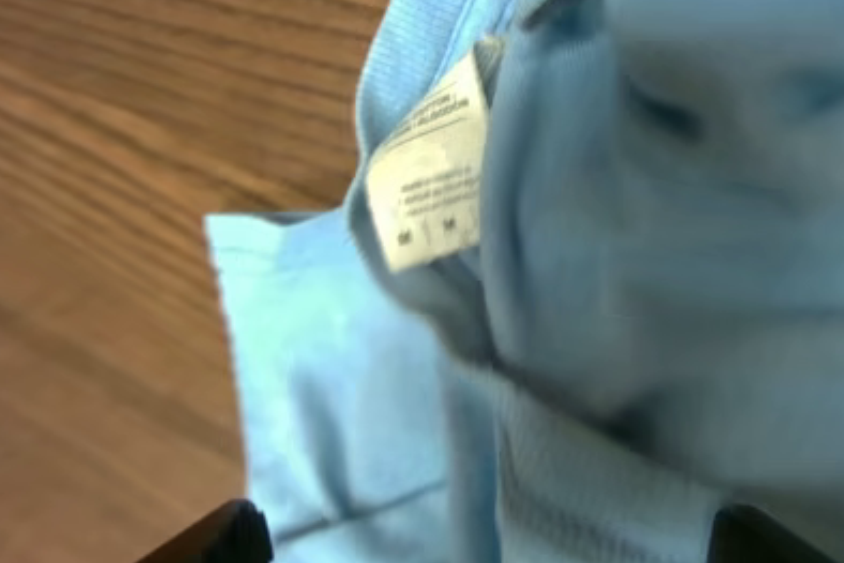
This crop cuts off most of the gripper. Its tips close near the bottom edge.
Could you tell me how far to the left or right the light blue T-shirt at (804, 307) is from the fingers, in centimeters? 6.1 cm to the right.
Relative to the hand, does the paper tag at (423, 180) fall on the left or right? Left.
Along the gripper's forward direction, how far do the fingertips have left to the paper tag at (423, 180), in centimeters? ~7.0 cm.
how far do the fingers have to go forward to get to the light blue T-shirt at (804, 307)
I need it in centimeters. ~4.9 cm.
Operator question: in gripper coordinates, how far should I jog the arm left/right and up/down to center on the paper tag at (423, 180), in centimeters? 1.4 cm to the left, 3.1 cm up.
